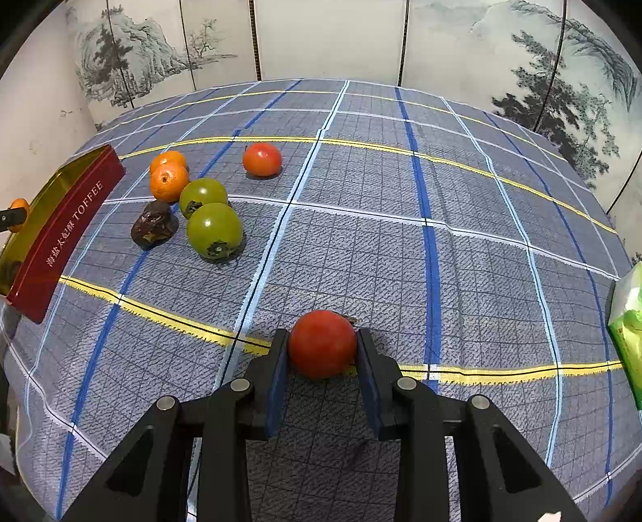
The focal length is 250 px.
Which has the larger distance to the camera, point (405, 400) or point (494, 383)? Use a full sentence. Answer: When point (405, 400) and point (494, 383) are compared by camera distance, the farther is point (494, 383).
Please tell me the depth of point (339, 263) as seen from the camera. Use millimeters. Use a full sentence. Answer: The picture puts point (339, 263) at a depth of 155 mm.
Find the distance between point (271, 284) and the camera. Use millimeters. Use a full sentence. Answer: The camera is separated from point (271, 284) by 147 mm.
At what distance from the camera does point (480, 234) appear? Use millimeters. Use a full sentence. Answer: The camera sees point (480, 234) at a depth of 171 mm.
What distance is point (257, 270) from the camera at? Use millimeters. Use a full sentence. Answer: The estimated depth of point (257, 270) from the camera is 154 mm.
